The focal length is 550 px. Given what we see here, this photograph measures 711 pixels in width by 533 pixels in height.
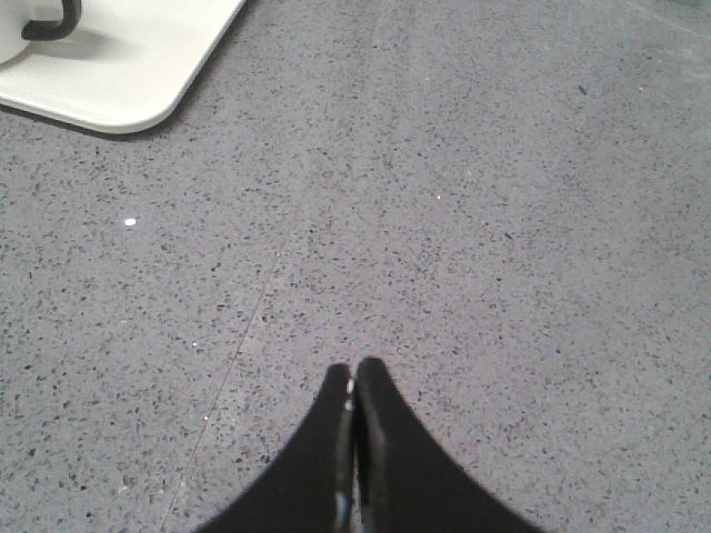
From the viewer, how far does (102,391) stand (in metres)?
0.24

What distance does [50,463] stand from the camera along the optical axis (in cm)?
21.7

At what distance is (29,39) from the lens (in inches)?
13.27

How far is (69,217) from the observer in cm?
28.4

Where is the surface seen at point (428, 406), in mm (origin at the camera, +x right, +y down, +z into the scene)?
(35, 71, 255)

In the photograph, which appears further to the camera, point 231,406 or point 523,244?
point 523,244

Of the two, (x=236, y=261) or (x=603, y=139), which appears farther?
(x=603, y=139)

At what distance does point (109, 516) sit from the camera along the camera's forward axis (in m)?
0.21

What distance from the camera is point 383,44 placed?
41.6 centimetres

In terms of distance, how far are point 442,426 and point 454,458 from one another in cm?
1.4

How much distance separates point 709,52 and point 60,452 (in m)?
0.57

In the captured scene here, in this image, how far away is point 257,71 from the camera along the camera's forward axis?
0.37 m

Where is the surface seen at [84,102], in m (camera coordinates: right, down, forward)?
(-0.159, -0.090, 0.329)

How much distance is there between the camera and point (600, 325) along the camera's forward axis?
29.7cm

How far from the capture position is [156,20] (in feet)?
1.27

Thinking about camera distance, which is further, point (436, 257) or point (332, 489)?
point (436, 257)

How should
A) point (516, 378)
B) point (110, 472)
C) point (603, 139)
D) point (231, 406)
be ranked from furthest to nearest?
point (603, 139)
point (516, 378)
point (231, 406)
point (110, 472)

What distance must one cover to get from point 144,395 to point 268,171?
0.14 metres

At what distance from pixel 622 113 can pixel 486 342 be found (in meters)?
0.24

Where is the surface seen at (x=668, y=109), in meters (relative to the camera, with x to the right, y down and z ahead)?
(0.243, -0.111, 0.425)

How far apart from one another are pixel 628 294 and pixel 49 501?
29.9cm

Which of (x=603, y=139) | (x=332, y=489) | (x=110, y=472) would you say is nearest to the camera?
(x=332, y=489)

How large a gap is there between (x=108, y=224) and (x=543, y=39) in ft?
1.21
